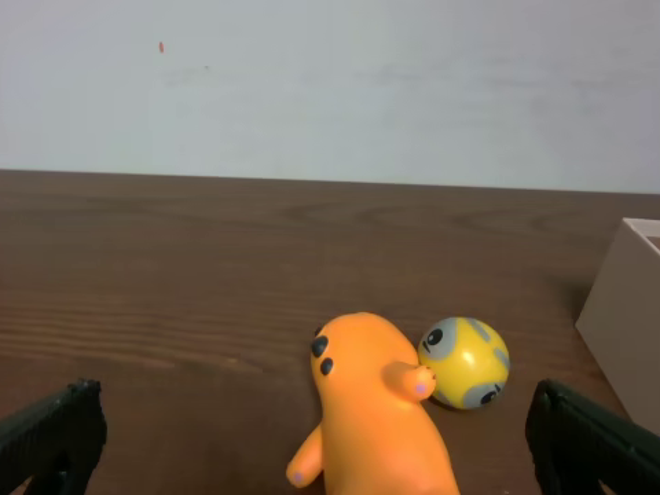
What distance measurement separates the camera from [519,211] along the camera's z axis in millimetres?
564

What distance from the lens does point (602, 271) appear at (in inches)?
13.85

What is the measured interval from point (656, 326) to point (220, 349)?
0.963 ft

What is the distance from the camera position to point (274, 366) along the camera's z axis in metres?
0.322

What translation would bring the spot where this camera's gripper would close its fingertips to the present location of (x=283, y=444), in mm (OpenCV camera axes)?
(-23, 86, 174)

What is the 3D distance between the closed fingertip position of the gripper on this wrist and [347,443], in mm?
138

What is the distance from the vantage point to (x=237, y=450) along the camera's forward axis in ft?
0.867

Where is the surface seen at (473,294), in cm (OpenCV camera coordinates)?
(12.9, 4.3, 41.0)

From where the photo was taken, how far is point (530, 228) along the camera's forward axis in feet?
1.727

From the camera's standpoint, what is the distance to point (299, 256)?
44.9 centimetres

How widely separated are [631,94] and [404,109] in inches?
10.90

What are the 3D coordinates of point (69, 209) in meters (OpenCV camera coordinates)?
(-0.303, -0.044, 0.503)

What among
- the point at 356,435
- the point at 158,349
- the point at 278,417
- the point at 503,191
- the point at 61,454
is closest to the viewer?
the point at 61,454

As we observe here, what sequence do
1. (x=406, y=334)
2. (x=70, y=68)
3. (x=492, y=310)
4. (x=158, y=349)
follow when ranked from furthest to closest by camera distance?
1. (x=70, y=68)
2. (x=492, y=310)
3. (x=406, y=334)
4. (x=158, y=349)

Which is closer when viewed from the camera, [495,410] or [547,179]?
[495,410]

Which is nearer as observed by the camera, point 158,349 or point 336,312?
point 158,349

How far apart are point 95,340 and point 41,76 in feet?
1.280

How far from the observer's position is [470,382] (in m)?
0.281

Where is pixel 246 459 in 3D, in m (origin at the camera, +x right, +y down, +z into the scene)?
(-0.049, 0.125, 0.259)

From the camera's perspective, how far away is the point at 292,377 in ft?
1.033

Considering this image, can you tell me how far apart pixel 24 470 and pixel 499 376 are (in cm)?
27.0

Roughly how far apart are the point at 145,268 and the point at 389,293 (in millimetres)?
229

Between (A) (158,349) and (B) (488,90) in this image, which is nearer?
(A) (158,349)

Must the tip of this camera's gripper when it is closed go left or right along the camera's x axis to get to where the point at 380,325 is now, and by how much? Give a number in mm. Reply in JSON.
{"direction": "right", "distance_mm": 37}

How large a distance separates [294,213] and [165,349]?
0.242 m

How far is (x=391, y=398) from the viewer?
0.225m

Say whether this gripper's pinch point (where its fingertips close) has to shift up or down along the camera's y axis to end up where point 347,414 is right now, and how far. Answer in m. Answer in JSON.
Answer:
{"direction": "down", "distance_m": 0.051}
